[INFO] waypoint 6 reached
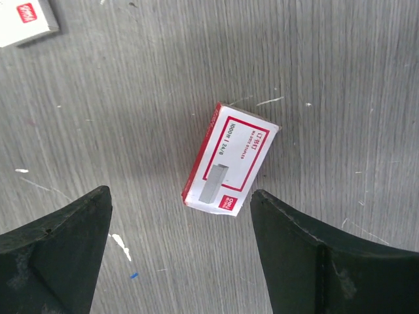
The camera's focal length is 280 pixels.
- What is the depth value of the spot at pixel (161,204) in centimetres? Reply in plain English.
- Somewhere near 20 cm.
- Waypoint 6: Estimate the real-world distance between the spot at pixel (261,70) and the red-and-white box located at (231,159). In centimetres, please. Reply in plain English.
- Around 6 cm.
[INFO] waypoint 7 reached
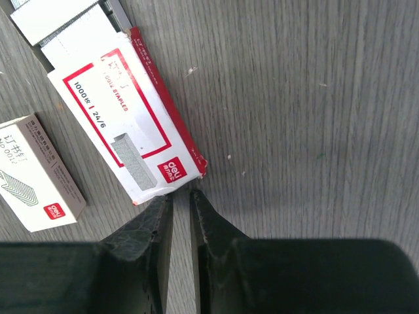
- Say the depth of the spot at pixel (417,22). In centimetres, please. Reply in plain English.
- That's 11 cm.
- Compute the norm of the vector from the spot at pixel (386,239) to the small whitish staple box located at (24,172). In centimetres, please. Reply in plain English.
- About 19 cm apart.
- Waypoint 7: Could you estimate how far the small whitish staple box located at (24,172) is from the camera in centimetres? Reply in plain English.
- That's 12 cm.
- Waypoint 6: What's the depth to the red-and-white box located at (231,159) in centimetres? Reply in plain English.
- It's about 17 cm away.
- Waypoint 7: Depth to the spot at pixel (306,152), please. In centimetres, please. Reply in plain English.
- Roughly 14 cm from the viewpoint.
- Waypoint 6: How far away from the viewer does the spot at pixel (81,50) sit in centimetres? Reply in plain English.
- 16 cm, roughly.
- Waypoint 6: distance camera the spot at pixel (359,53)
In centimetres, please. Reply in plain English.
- About 18 cm from the camera.
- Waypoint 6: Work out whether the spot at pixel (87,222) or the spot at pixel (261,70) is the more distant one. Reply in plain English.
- It would be the spot at pixel (261,70).
